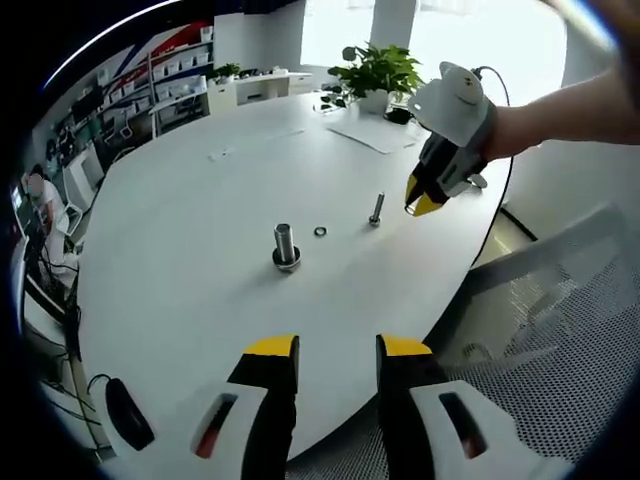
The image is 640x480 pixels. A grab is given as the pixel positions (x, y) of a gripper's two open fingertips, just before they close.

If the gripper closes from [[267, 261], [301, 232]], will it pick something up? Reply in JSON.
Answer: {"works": true}

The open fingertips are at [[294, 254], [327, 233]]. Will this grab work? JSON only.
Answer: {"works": false, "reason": "slips"}

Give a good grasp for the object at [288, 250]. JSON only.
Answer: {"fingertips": [[268, 249], [301, 244]]}

